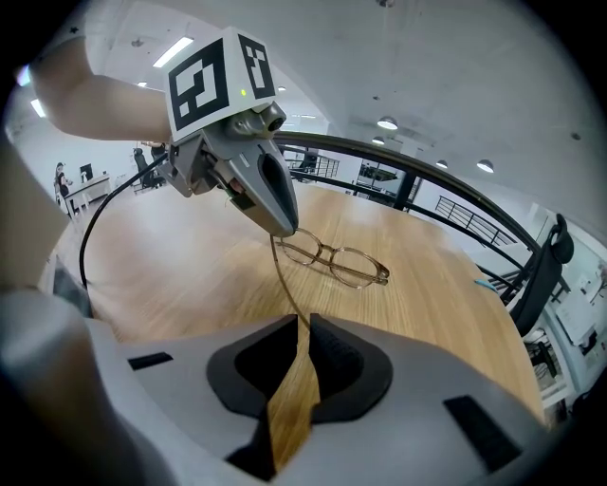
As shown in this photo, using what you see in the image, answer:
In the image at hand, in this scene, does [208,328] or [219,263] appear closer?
[208,328]

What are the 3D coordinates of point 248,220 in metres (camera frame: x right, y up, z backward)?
(-0.115, 0.047, -0.278)

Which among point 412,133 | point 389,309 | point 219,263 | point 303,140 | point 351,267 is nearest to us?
point 389,309

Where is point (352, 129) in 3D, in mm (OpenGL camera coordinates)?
(1738, 4183, -4307)

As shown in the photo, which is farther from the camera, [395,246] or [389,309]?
[395,246]

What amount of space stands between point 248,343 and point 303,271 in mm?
130

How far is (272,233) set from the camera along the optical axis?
0.153 meters

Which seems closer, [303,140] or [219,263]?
[219,263]

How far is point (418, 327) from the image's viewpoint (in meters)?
0.129

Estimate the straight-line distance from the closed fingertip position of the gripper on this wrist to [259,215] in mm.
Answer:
93

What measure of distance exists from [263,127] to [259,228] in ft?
0.581

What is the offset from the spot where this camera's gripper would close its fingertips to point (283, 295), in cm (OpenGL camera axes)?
(-1.6, -0.3, -4.3)

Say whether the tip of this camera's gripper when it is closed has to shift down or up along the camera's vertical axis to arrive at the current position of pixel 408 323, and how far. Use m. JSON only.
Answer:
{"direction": "down", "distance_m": 0.039}

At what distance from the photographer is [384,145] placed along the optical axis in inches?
172.21

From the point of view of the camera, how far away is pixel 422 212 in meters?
0.649

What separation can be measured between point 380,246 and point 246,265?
25.1 centimetres

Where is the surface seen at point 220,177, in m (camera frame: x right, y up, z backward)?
(-0.077, 0.061, -0.113)

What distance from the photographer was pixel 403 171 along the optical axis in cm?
58.6

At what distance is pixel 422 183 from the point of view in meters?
4.258

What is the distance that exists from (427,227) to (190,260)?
2.328 feet

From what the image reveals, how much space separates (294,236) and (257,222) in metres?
0.115

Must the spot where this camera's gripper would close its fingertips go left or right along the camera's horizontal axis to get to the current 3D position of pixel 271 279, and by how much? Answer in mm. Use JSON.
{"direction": "left", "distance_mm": 32}

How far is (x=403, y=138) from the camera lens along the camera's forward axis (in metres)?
3.885

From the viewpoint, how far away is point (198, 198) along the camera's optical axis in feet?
1.157

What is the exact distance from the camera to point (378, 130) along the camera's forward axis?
405.5cm

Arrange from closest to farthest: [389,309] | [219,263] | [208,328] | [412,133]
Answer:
[208,328]
[389,309]
[219,263]
[412,133]

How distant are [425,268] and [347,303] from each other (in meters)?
0.205
